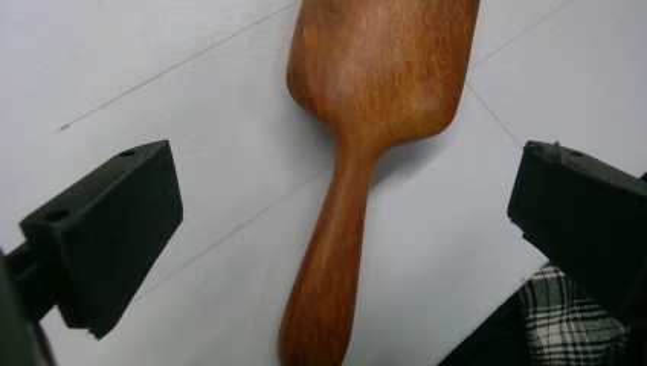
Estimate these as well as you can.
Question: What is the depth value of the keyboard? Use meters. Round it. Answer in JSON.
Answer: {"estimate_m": null}

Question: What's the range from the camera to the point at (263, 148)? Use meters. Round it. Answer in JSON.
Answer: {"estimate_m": 0.17}

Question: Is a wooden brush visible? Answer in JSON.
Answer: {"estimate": true}

